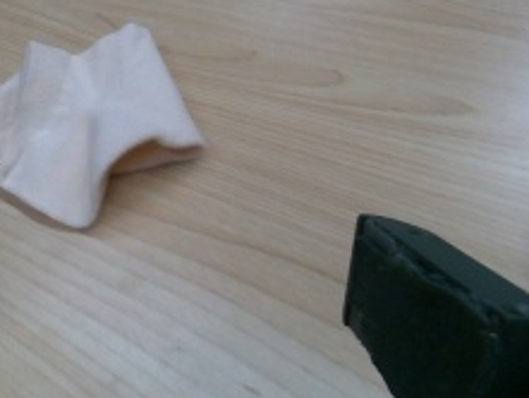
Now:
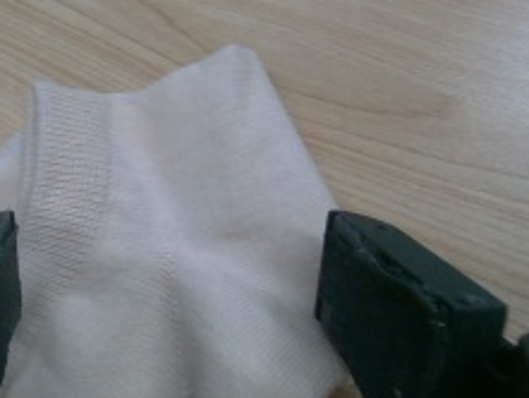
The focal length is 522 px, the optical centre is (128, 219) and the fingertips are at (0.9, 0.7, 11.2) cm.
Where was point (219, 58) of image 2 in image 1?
[125, 31]
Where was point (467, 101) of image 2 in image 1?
[264, 52]
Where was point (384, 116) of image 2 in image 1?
[219, 61]
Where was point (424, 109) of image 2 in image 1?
[240, 57]
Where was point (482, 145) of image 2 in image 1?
[269, 71]
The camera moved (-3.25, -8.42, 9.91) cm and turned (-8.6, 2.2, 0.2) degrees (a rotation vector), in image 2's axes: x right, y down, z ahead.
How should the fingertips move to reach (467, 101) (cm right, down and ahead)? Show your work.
In image 1: (264, 52)
Lens distortion: small
Corrected for the turn = (264, 52) rotated by (8.6, -2.2, -0.2) degrees = (250, -38)
Disparity in x = 250 - 467 = -217 px
Pixels from centre = 250 - 128 = 122 px
Depth = (focal length * move right - pixels from centre * move ahead) / disparity = (522 * (-3.25) - 122 * 9.91) / (-217) = (-1696.5 - 1209.02) / (-217) = -2905.52 / (-217) = 13.4 cm
Right of the camera = (x - centre x) * depth / focal length = (467 - 128) * 13.4 / 522 = 8.7 cm
Down from the camera = (y - centre y) * depth / focal length = (101 - 219) * 13.4 / 522 = -3.0 cm
From the fingertips = (right, down, depth) - fingertips = (8.7, -3.0, 13.4) - (0.9, 0.7, 11.2) = (7.8, -3.7, 2.2) cm
Between the fingers? no
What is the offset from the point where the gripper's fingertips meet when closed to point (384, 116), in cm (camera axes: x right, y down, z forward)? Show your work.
In image 1: (219, 61)
Lens distortion: small
Corrected for the turn = (219, 61) rotated by (8.6, -2.2, -0.2) degrees = (203, -28)
Disparity in x = 203 - 384 = -181 px
Pixels from centre = 203 - 128 = 75 px
Depth = (focal length * move right - pixels from centre * move ahead) / disparity = (522 * (-3.25) - 75 * 9.91) / (-181) = (-1696.5 - 743.25) / (-181) = -2439.75 / (-181) = 13.5 cm
Right of the camera = (x - centre x) * depth / focal length = (384 - 128) * 13.5 / 522 = 6.6 cm
Down from the camera = (y - centre y) * depth / focal length = (116 - 219) * 13.5 / 522 = -2.7 cm
From the fingertips = (right, down, depth) - fingertips = (6.6, -2.7, 13.5) - (0.9, 0.7, 11.2) = (5.7, -3.4, 2.3) cm
Between the fingers? no
